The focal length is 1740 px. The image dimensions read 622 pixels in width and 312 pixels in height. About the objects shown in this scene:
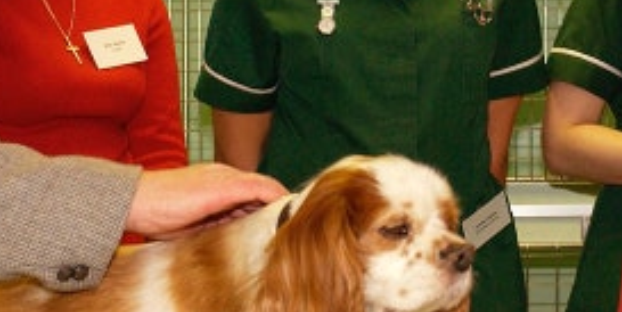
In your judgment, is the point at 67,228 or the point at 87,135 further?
the point at 87,135

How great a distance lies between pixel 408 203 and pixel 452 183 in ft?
4.18

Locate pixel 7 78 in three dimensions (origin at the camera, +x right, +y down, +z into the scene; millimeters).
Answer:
(-646, -165, 3719)

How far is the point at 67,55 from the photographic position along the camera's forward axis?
3.79 m

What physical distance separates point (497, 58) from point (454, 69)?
0.63ft

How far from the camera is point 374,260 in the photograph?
241 centimetres

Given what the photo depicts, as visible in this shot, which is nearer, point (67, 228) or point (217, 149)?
point (67, 228)

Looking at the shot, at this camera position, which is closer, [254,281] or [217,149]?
[254,281]

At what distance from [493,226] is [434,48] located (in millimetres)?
406

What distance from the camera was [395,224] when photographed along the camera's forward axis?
2439 mm

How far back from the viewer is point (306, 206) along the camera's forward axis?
7.75 feet

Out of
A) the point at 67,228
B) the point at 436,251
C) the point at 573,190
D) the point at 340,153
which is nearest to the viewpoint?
the point at 67,228

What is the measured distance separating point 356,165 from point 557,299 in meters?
2.77

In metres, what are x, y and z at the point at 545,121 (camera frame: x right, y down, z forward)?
(0.51, -0.07, 3.80)

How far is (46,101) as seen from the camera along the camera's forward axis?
3724mm

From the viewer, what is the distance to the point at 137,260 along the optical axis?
2.48 m

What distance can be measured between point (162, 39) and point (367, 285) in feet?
5.76

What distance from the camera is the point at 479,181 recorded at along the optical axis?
378 cm

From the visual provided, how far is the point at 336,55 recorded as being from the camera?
3701mm

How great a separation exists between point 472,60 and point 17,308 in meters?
1.57

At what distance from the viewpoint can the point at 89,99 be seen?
3760 mm

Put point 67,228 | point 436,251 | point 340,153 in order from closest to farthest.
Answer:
point 67,228, point 436,251, point 340,153

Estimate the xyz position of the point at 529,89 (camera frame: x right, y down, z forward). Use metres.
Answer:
(0.49, -0.15, 3.90)
